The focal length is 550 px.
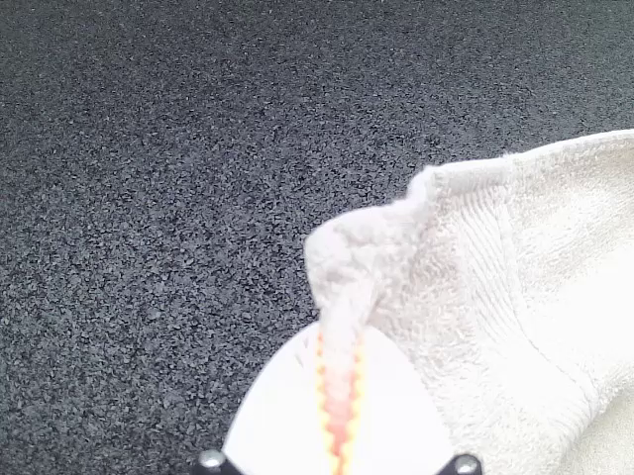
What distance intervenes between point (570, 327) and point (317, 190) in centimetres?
11.5

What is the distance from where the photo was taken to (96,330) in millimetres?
182

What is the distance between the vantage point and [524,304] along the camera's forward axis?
18.6 cm

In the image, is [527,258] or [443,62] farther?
[443,62]

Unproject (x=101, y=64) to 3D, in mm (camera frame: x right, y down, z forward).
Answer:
(-124, -93, 237)

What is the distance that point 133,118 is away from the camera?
8.86 inches

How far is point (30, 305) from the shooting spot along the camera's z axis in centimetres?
18.0

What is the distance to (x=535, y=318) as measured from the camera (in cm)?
18.6

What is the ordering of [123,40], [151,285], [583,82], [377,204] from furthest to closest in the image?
[583,82], [123,40], [377,204], [151,285]

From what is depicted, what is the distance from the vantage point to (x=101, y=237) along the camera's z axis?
0.650 ft

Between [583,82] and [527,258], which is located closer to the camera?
[527,258]

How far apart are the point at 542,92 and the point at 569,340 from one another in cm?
15.2

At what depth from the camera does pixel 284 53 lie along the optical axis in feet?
0.836

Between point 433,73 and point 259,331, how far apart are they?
158 mm

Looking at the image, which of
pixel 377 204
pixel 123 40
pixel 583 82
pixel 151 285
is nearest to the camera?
pixel 151 285

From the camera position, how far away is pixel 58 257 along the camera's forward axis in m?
0.191

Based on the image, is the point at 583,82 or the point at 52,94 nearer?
the point at 52,94

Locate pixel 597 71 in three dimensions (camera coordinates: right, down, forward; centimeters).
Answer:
(16.0, -11.2, 29.5)

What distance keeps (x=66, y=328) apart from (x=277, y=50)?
0.165 meters

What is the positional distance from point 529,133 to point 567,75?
0.066 metres

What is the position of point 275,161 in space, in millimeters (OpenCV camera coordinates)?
(-29, -36, 225)

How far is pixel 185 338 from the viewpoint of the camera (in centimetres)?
18.7

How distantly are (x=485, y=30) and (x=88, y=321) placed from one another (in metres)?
0.261
